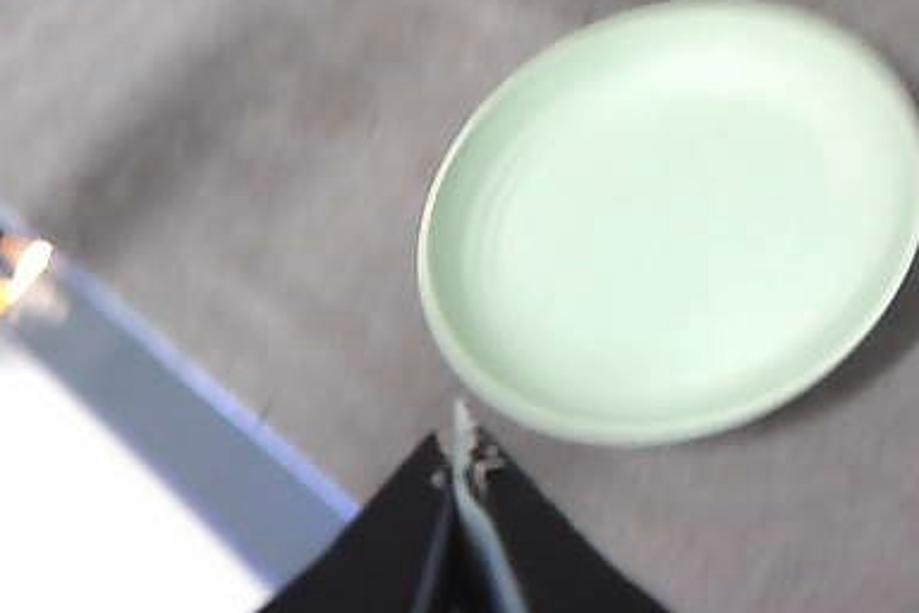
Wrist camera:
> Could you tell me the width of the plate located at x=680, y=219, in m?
0.200 m
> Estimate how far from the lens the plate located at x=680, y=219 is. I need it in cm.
43.3 cm
